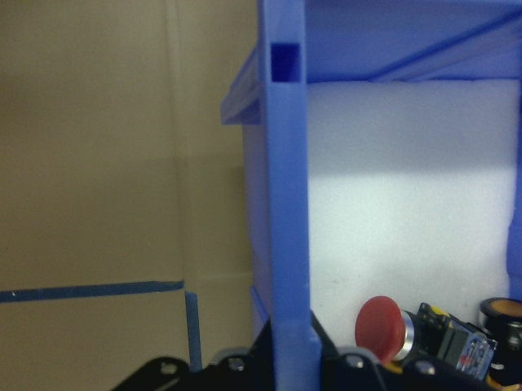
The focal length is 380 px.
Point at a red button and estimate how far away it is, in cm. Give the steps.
Position in the image: (382, 325)
Endpoints: (359, 311), (403, 343)
Size in pixels = sqrt((403 - 359)**2 + (343 - 311)**2) = 54 px
Physical size ~ 4.0 cm
Distance = focal length * physical size / size in pixels = 380 * 4.0 / 54 = 28.1 cm
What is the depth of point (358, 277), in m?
0.285
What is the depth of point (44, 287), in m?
0.305
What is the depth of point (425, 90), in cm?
27.3
